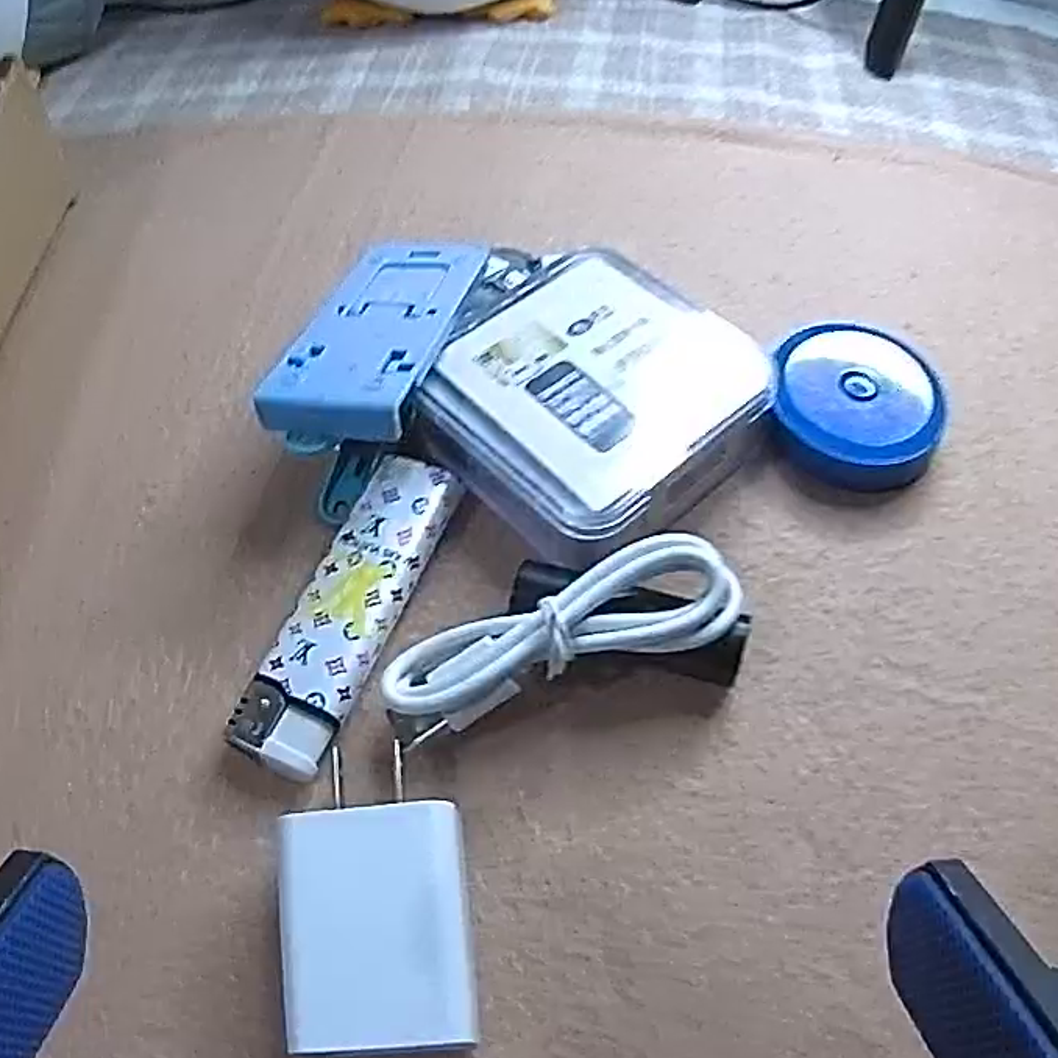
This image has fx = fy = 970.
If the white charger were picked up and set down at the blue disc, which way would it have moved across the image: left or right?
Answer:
Right.
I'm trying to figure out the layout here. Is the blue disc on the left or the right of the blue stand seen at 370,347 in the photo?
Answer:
Right.
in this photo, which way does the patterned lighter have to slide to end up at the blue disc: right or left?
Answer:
Right.
